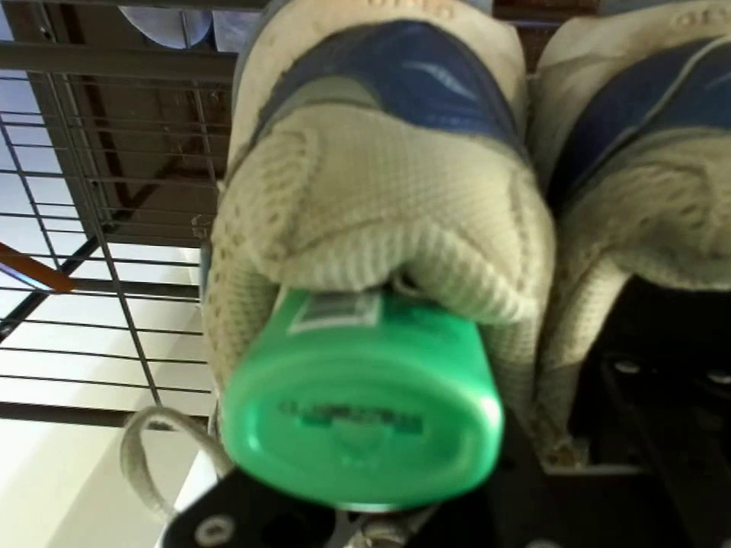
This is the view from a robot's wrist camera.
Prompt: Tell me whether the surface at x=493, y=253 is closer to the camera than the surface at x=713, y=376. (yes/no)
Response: Yes.

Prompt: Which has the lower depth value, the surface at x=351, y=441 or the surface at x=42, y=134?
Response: The surface at x=351, y=441.

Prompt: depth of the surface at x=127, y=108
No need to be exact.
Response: 27 in.

